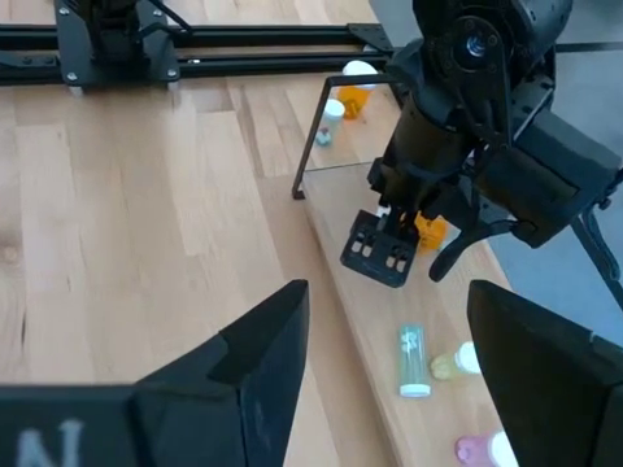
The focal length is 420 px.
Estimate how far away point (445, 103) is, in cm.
25.7
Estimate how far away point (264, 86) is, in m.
0.574
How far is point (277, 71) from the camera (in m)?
0.587
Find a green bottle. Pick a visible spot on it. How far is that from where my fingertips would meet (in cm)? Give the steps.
Where the fingertips would meet: pixel (384, 298), depth ≈ 10.9 cm
Green bottle: pixel (412, 359), depth ≈ 40.3 cm
Ahead = object depth - fingertip depth = 40.3 - 10.9 = 29.4 cm
Right of the fingertips ≈ 5.5 cm
Down from the fingertips ≈ 11.0 cm
Distance = √(ahead² + right² + down²) = √(29.4² + 5.5² + 11.0²) = 31.9 cm
